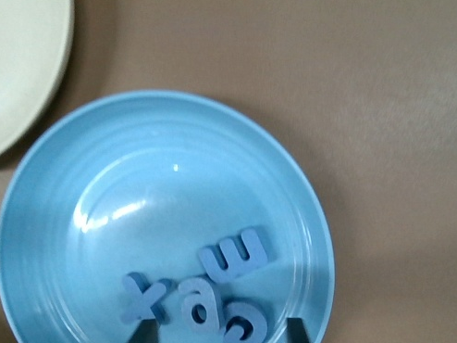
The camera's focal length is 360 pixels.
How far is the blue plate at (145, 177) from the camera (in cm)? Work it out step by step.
Physical size ≈ 19.7 cm
Edges: (9, 187), (324, 326)
Apparent size = √((324 - 9)² + (326 - 187)²) = 344 px
Depth = focal length · physical size / apparent size = 360 · 19.7 / 344 = 20.6 cm
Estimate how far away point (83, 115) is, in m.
0.199
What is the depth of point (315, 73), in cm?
20.5
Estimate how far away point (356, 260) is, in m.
0.212
